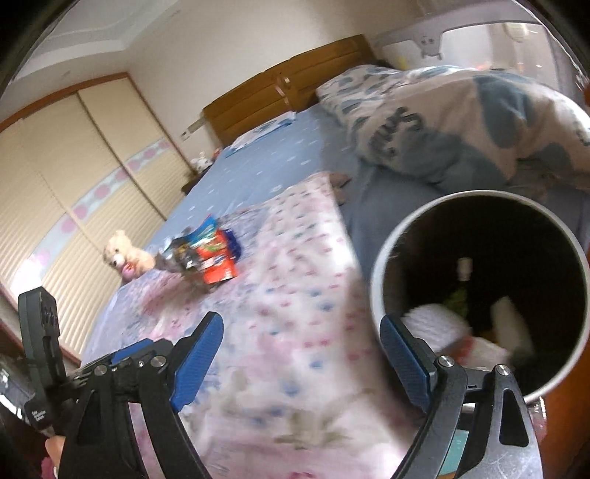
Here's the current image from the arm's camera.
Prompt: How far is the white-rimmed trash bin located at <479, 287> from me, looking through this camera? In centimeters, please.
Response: about 21.5cm

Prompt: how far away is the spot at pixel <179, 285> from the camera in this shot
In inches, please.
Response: about 14.8in

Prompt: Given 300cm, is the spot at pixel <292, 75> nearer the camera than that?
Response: yes

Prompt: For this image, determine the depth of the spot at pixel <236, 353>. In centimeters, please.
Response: about 20.7cm

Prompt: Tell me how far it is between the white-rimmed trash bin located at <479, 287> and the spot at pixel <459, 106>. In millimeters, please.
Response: about 268mm

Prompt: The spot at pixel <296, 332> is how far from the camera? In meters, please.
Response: about 0.194m

